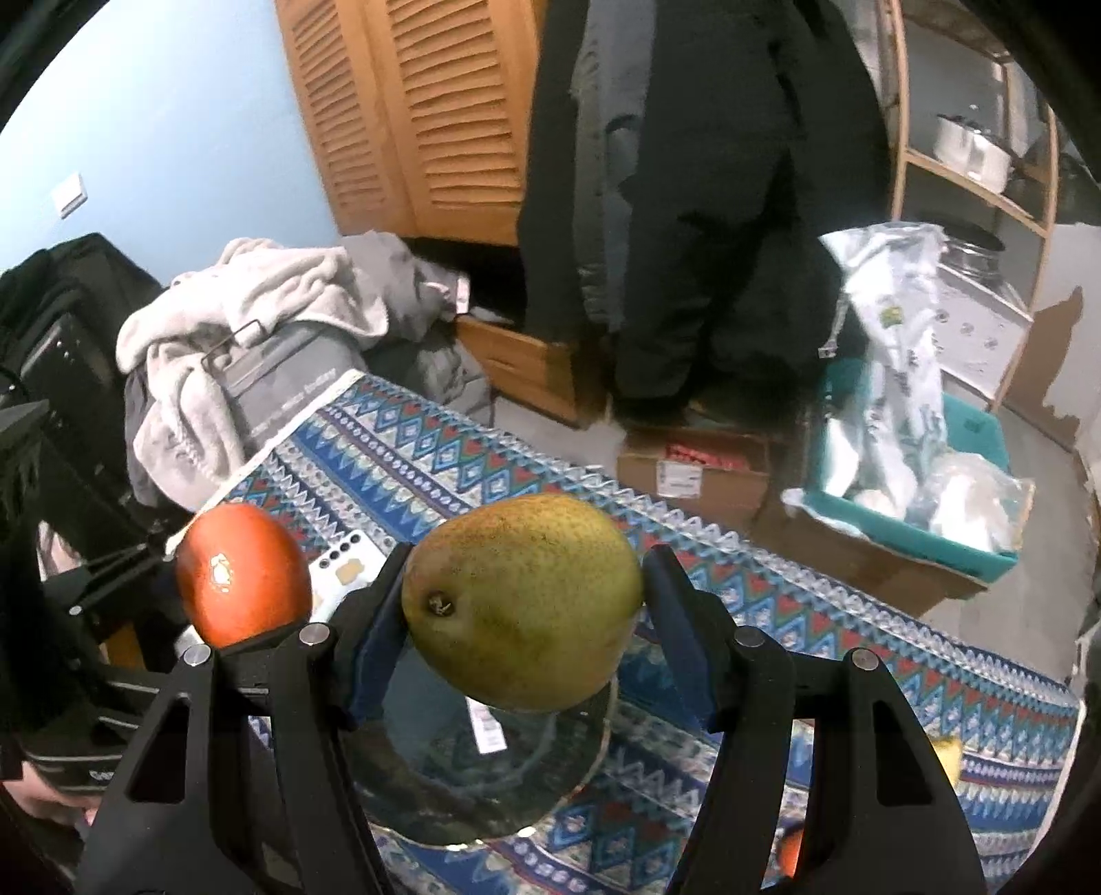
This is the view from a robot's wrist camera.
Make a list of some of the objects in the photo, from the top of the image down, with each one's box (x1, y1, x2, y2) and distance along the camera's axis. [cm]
- black coat: [517, 0, 589, 341]; 61.6 cm
- cardboard box: [617, 428, 771, 533]; 66.2 cm
- yellow fruit: [402, 494, 643, 712]; 8.5 cm
- clear glass plate: [341, 646, 616, 847]; 25.3 cm

